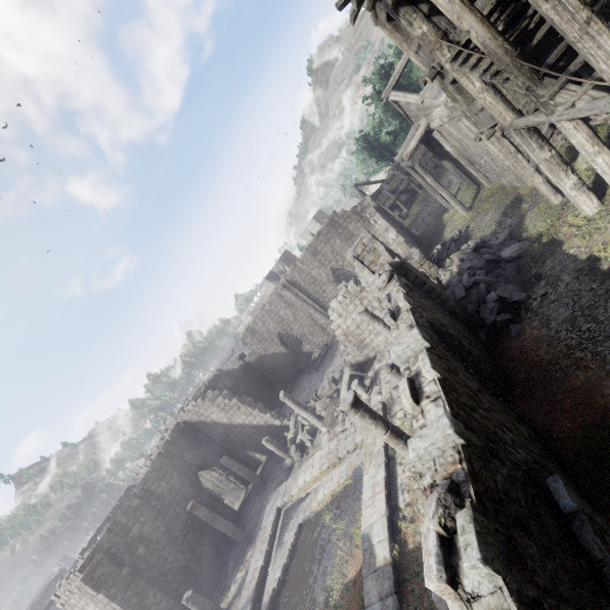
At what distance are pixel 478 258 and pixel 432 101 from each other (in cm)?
798

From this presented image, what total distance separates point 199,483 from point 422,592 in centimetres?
1789

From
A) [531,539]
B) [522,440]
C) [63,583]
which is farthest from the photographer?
[63,583]

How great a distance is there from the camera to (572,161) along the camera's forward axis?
44.1 feet

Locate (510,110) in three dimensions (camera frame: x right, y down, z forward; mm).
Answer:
(5989, -5698, 9566)

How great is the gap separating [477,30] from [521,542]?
31.4 feet

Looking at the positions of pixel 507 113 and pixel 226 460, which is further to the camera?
pixel 226 460

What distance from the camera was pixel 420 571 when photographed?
8.50 metres

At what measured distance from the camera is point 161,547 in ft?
60.2

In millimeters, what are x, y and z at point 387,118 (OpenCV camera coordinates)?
(7040, -15993, 27901)

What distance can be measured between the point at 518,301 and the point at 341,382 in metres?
12.1

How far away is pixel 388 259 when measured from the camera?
37.8ft

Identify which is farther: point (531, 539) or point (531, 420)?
point (531, 420)

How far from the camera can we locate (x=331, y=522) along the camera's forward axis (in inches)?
539

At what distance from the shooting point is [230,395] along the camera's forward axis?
75.9 feet

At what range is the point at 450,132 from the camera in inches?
686

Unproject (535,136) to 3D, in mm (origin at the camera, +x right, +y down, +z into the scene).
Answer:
(6851, -5006, 9750)

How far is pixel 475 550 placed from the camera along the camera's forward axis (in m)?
3.15

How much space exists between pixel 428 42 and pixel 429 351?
8868 millimetres

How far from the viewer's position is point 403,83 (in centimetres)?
2898

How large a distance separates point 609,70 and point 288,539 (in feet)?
62.8

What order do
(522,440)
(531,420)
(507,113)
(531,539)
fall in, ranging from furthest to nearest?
1. (507,113)
2. (531,420)
3. (522,440)
4. (531,539)

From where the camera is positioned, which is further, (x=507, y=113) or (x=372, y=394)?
(x=372, y=394)
